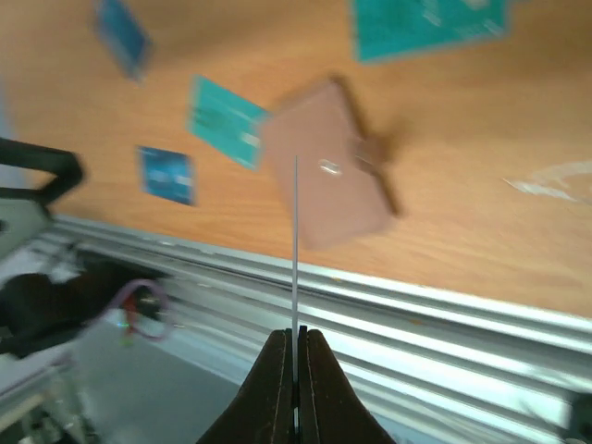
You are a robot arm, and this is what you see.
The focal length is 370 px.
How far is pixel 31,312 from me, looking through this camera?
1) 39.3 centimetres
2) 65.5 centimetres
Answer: 1) 39.3 centimetres
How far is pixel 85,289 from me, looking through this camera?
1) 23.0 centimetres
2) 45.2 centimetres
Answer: 2) 45.2 centimetres
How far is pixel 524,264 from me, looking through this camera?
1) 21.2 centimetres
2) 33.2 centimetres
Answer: 1) 21.2 centimetres
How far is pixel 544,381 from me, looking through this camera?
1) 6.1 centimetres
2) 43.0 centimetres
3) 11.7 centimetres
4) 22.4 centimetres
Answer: 4) 22.4 centimetres
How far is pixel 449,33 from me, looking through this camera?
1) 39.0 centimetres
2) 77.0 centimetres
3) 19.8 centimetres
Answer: 3) 19.8 centimetres
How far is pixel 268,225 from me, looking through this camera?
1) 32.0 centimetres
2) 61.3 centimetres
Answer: 1) 32.0 centimetres
